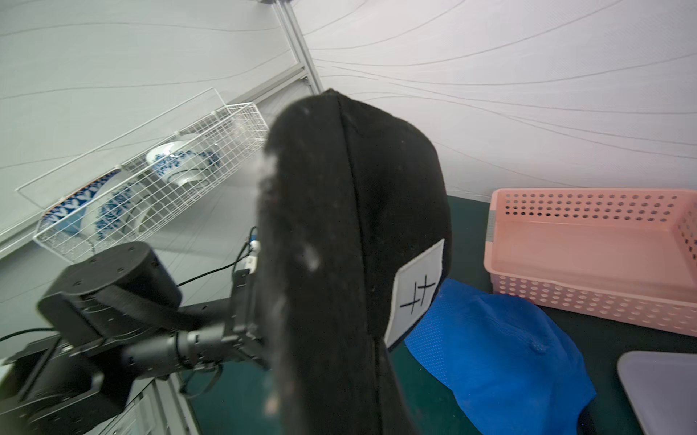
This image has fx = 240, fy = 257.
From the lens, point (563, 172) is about 20.0 inches away.
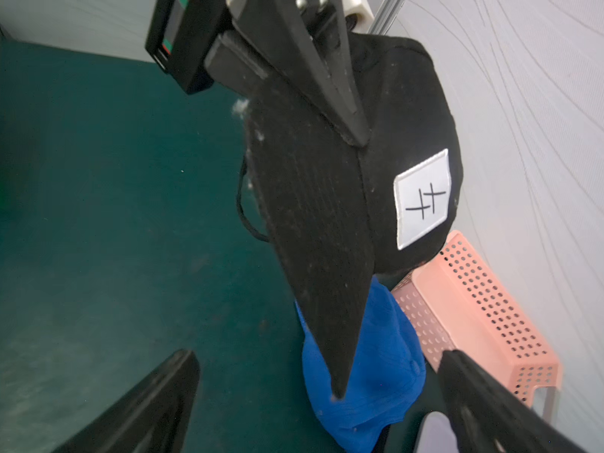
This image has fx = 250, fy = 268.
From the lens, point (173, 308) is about 13.1 inches away.
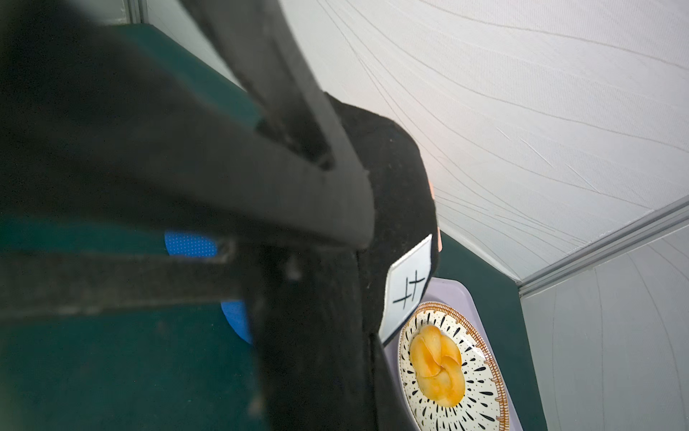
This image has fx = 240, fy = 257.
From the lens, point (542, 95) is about 17.7 inches away.
